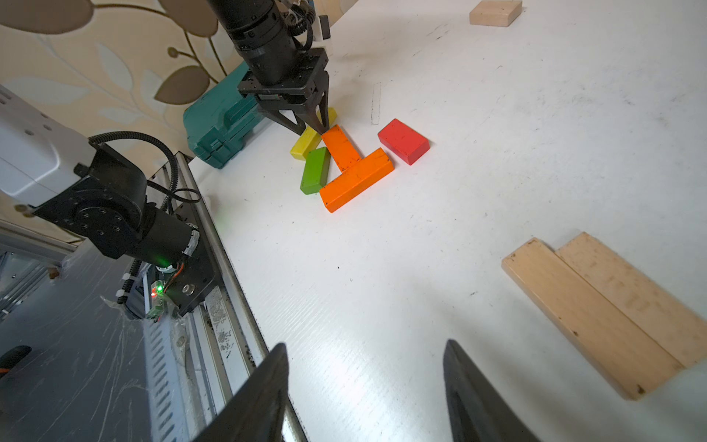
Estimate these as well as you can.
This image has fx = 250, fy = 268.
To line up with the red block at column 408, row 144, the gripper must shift right.
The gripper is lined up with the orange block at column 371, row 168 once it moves 1.3cm to the right and 0.8cm up.
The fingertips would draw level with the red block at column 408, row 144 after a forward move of 21.7cm.
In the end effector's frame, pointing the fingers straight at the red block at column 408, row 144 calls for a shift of 5.4cm to the right and 3.2cm up.
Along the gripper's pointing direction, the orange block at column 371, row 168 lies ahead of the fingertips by 21.4cm.
